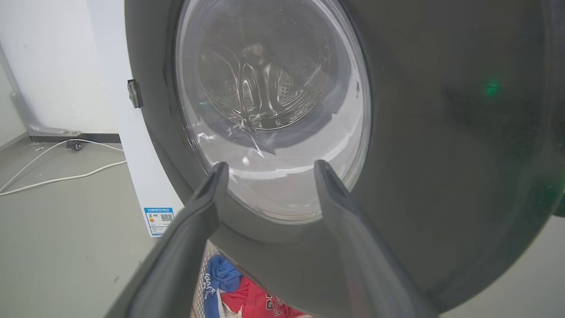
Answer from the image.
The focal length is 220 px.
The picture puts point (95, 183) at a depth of 80 centimetres.
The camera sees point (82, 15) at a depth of 75 centimetres.
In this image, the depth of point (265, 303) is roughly 41 centimetres.
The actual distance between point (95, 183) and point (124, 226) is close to 28 centimetres.
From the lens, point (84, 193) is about 76 centimetres away.
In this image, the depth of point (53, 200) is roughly 71 centimetres.
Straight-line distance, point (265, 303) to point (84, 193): 77 centimetres.
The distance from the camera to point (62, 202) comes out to 71 centimetres.
